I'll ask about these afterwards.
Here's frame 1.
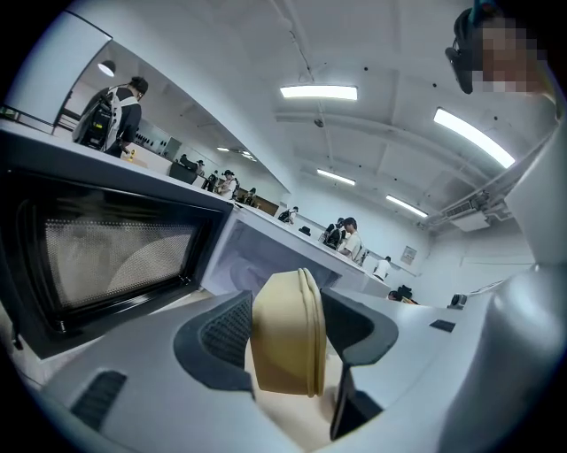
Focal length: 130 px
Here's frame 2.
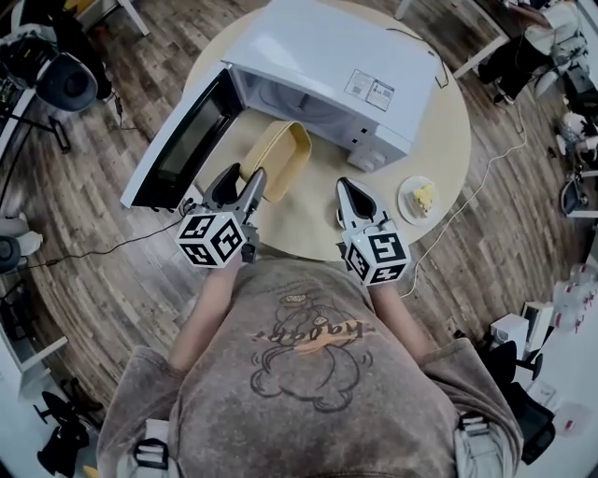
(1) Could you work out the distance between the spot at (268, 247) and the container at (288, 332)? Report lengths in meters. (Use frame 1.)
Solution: ~0.50 metres.
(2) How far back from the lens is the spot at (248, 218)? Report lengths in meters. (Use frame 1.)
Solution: ~0.29 metres.
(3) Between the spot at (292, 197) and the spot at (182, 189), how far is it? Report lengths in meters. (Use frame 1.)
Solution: ~5.26 metres.
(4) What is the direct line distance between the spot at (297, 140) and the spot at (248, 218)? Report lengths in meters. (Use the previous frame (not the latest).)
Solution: ~4.29 metres.
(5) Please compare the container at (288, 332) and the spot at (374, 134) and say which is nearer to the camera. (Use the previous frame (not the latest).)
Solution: The container at (288, 332).
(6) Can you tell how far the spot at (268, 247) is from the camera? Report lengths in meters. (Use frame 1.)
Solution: ~0.57 metres.
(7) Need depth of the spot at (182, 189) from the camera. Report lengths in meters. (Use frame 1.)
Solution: ~0.14 metres.
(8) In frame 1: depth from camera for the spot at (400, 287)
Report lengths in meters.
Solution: ~3.52 metres.
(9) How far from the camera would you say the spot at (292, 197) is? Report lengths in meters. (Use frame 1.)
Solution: ~5.27 metres.
